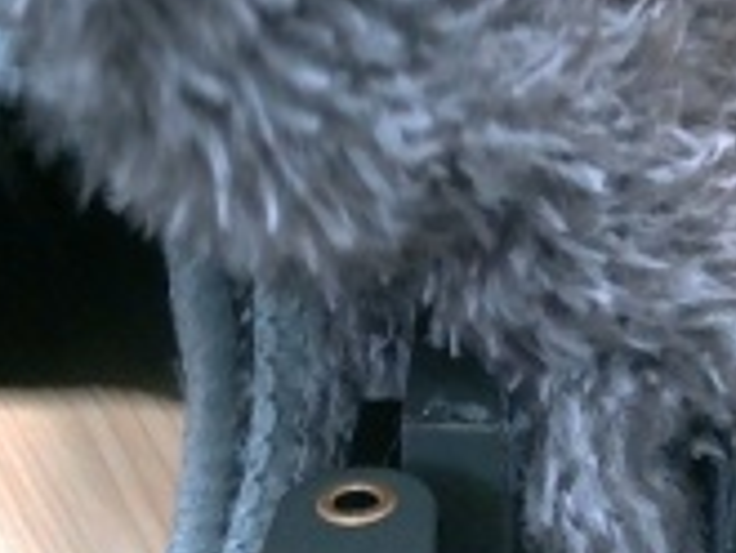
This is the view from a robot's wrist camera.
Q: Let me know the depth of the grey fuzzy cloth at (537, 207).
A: 3.2 in
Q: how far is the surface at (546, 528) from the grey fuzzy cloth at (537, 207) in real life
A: 1.1 in
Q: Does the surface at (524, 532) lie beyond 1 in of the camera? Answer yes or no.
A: yes
